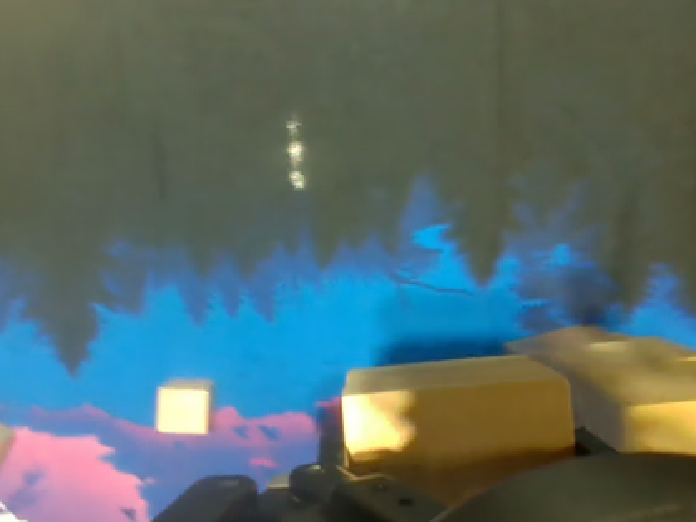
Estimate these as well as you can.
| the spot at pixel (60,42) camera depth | 19 inches |
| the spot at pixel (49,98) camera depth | 19 inches |
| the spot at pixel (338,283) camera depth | 20 inches |
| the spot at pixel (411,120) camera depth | 20 inches |
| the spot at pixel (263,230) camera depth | 20 inches |
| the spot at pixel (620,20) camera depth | 20 inches |
